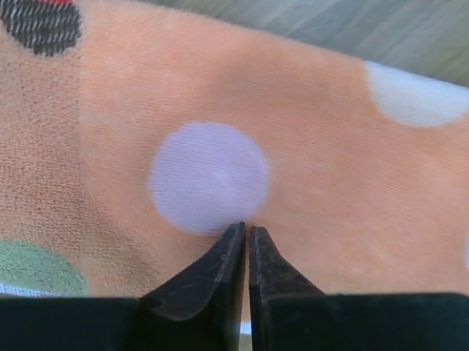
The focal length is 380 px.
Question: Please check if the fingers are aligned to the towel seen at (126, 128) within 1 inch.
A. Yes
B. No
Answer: B

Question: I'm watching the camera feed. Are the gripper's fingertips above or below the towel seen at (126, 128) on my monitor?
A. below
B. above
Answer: A

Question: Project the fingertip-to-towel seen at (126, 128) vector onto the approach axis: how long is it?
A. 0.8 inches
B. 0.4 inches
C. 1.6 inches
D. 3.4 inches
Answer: A

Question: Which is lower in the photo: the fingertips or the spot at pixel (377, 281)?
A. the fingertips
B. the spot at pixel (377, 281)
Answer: B

